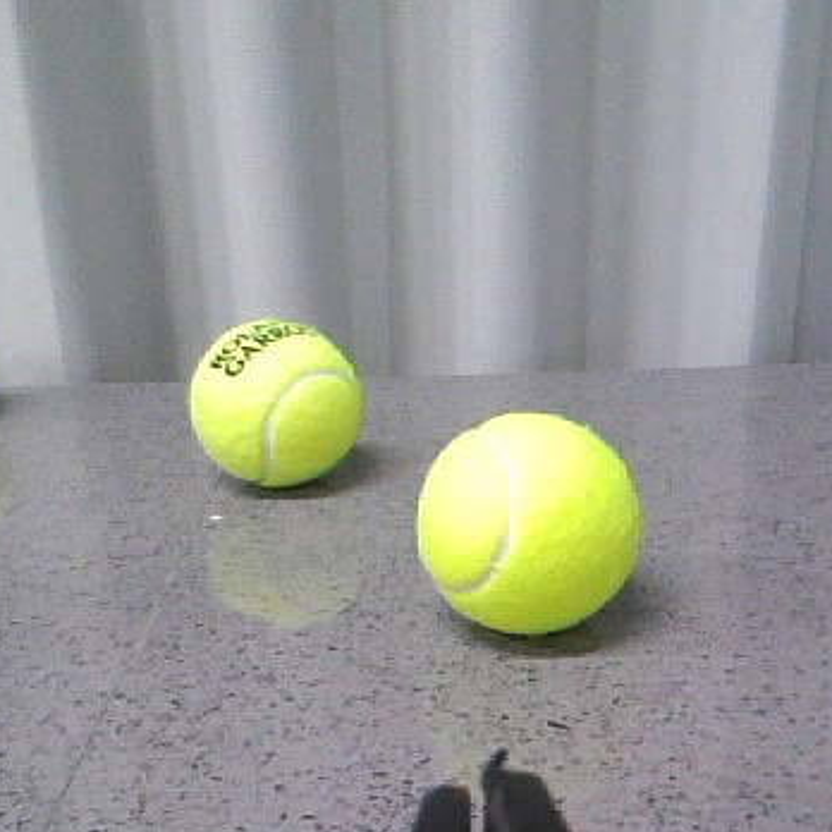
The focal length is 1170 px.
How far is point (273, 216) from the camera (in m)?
0.617
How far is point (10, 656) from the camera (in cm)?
35.1
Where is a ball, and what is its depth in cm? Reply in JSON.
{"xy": [531, 524], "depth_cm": 32.5}
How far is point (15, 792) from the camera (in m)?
0.288
